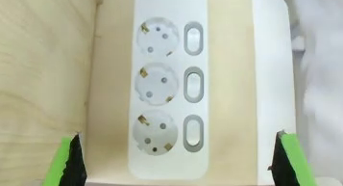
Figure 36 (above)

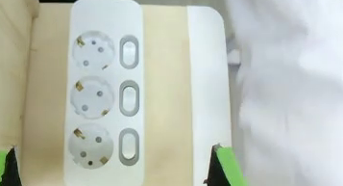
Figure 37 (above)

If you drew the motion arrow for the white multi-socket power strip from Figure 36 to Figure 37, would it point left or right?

left

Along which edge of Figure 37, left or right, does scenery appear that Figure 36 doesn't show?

right

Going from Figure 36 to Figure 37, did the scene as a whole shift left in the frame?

yes

